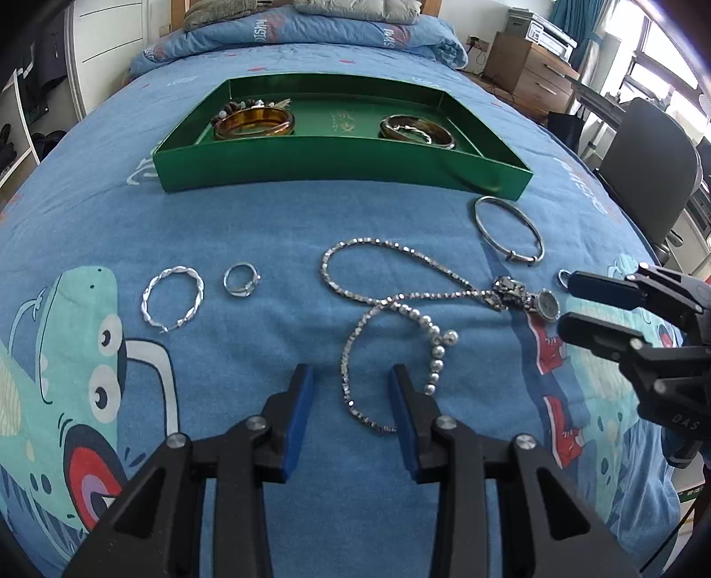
The green tray at pixel (337, 158) and the watch at pixel (544, 305) sit about 17 centimetres from each other.
The green tray at pixel (337, 158) is at a depth of 16 centimetres.
Judging by eye, the watch at pixel (544, 305) is 15 centimetres from the camera.
Comparing the spot at (143, 155) with the spot at (460, 88), the object at greater depth is the spot at (460, 88).
